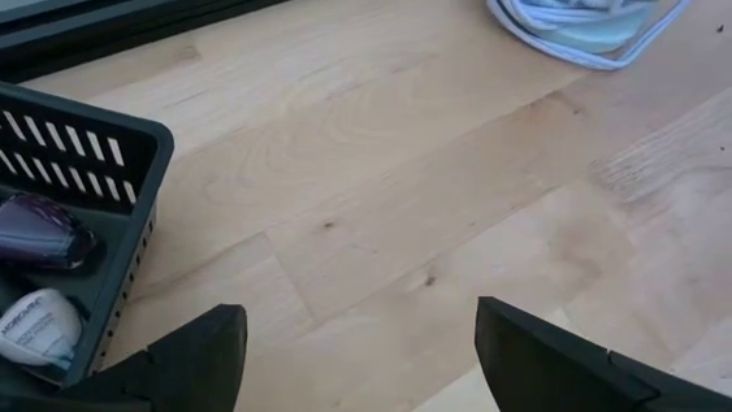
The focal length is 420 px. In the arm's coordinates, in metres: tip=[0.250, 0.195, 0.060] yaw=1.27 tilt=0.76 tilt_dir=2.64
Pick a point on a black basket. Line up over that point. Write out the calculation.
Black basket: at (43, 143)
Spot straight below the gripper: (316, 346)
Gap right in the image ≈ -0.101 m
Gap up in the image ≈ 0.061 m
Image right, in the arm's axes = (cos(yaw), sin(yaw)) = (cos(1.27), sin(1.27)) = (0.296, 0.955)
Image up, in the arm's axes = (-sin(yaw), cos(yaw)) = (-0.955, 0.296)
Move = gap right × image right + gap up × image up = -0.101 × (0.296, 0.955) + 0.061 × (-0.955, 0.296) = (-0.088, -0.078) m
Target = tip + move = (0.250, 0.195) + (-0.088, -0.078) = (0.162, 0.117) m
Distance to move = √((-0.088)² + (-0.078)²) = 0.118 m
Lined up before moving (within 0.02 m)? 0.118 ≥ 0.02, so no
